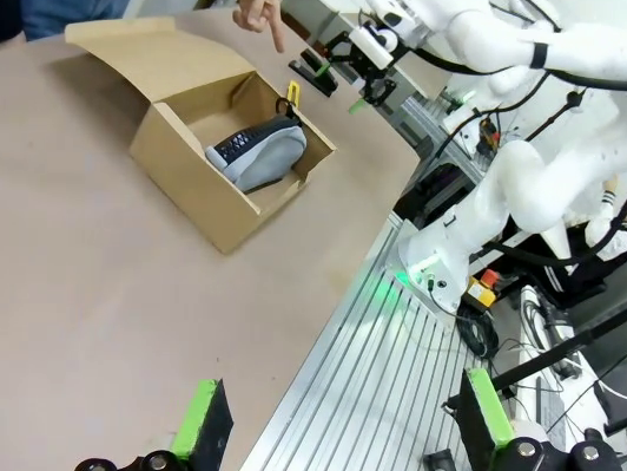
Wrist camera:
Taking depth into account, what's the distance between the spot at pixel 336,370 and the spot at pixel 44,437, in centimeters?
Roughly 51.1 centimeters.

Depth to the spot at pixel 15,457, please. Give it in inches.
Approximately 9.9 inches.

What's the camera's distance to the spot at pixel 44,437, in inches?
That's 10.9 inches.

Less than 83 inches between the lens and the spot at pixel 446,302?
yes

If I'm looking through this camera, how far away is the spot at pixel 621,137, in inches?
About 24.3 inches from the camera.

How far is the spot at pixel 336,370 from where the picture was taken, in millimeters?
Approximately 710 millimeters.

